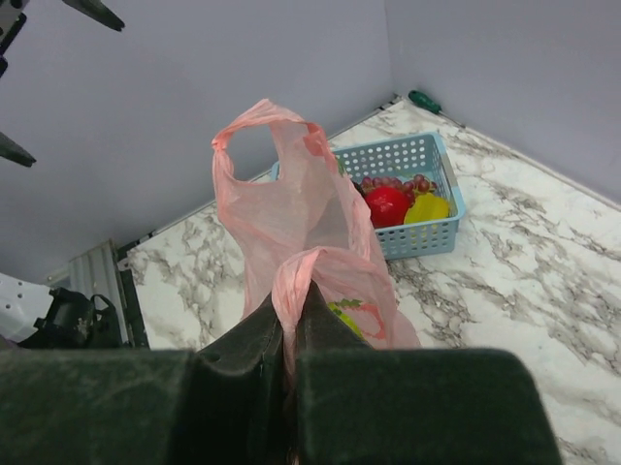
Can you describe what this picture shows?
A dark gripper holds a pinkish plastic bag over a white marbled surface, with a light blue basket of fruit-like items behind it and plain grey walls around.
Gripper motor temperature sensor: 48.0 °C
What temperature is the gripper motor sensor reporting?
The gripper motor sensor reports 48.0 °C.
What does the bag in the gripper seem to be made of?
It seems to be made of thin, slightly see-through plastic.
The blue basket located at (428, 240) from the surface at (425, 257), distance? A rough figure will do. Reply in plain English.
Taking depth into account, the blue basket located at (428, 240) and the surface at (425, 257) are 4 centimeters apart.
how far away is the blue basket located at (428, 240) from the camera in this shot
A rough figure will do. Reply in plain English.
The blue basket located at (428, 240) appears at a camera distance of 55 centimeters.
